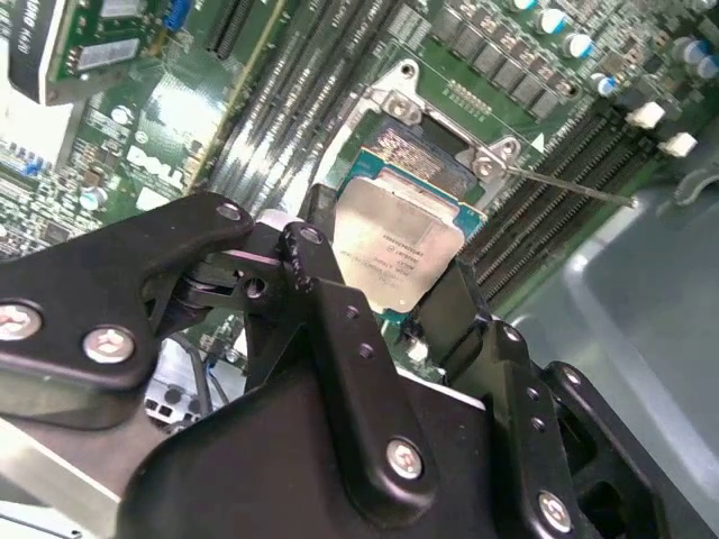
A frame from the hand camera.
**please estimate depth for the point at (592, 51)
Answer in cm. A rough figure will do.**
18 centimetres or so.

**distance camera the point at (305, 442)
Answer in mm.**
66 millimetres.

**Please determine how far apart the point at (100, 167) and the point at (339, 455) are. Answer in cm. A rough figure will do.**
Roughly 20 centimetres in a straight line.

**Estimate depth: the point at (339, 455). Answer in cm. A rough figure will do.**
Estimated at 7 centimetres.

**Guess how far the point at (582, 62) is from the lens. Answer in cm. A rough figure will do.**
I'd estimate 18 centimetres.

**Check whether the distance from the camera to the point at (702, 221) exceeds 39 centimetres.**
No

